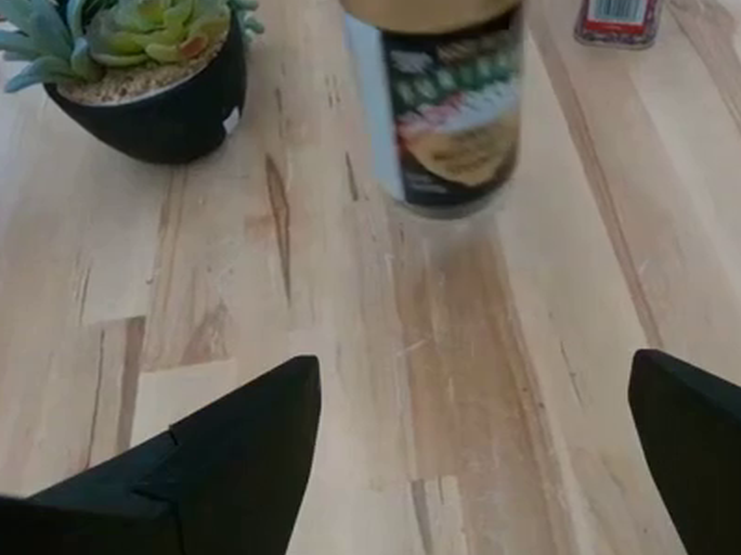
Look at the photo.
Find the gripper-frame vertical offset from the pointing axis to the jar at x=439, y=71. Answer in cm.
up by 5.3
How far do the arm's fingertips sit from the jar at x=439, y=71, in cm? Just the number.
10.8
